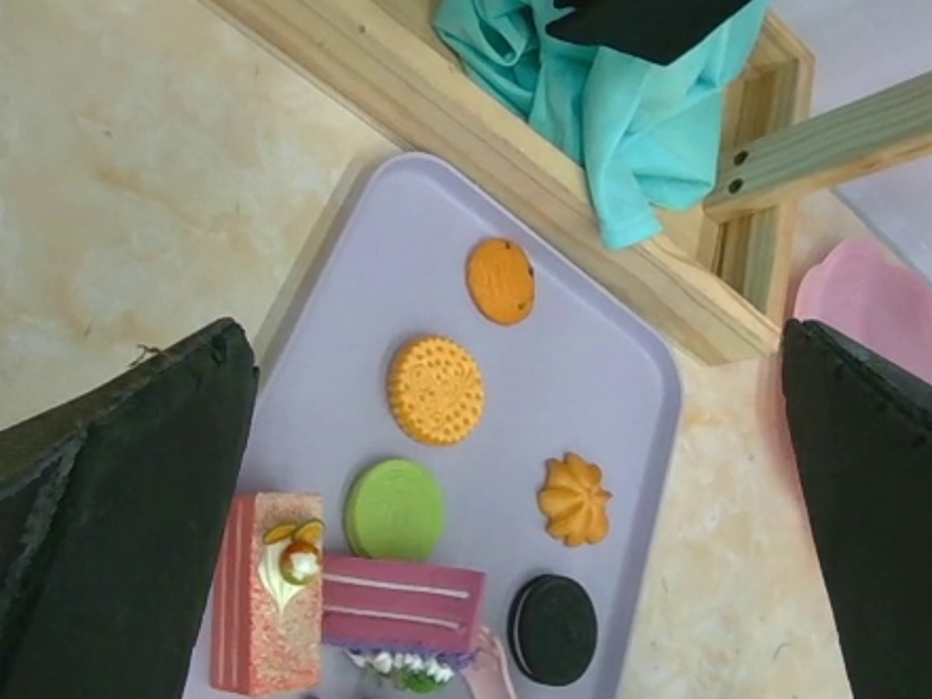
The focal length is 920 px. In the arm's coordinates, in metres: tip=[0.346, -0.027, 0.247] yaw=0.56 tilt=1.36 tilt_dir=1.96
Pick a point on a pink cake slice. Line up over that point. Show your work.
Pink cake slice: at (265, 594)
Spot straight below the gripper: (87, 493)
Offset right in the picture: about 0.052 m
Offset up in the picture: about -0.032 m
Picture right, in the arm's axes = (cos(yaw), sin(yaw)) = (cos(0.56), sin(0.56)) = (0.847, 0.531)
Picture up, in the arm's axes = (-sin(yaw), cos(yaw)) = (-0.531, 0.847)
Move = offset right * picture right + offset up * picture up = 0.052 * (0.847, 0.531) + (-0.032) * (-0.531, 0.847) = (0.061, 0.001) m
Goal = tip + move = (0.346, -0.027) + (0.061, 0.001) = (0.407, -0.026) m
Length of the move = sqrt(0.061^2 + 0.001^2) = 0.061 m
Lined up before moving (within 0.02 m)? 0.061 >= 0.02, so no
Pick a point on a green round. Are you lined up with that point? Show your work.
Green round: at (394, 505)
Spot straight below the gripper: (87, 493)
Offset right in the picture: about 0.119 m
Offset up in the picture: about 0.006 m
Picture right, in the arm's axes = (cos(yaw), sin(yaw)) = (cos(0.56), sin(0.56)) = (0.847, 0.531)
Picture up, in the arm's axes = (-sin(yaw), cos(yaw)) = (-0.531, 0.847)
Move = offset right * picture right + offset up * picture up = 0.119 * (0.847, 0.531) + 0.006 * (-0.531, 0.847) = (0.098, 0.068) m
Goal = tip + move = (0.346, -0.027) + (0.098, 0.068) = (0.444, 0.041) m
Length of the move = sqrt(0.098^2 + 0.068^2) = 0.119 m
Lined up (within 0.02 m)? 0.119 >= 0.02, so no
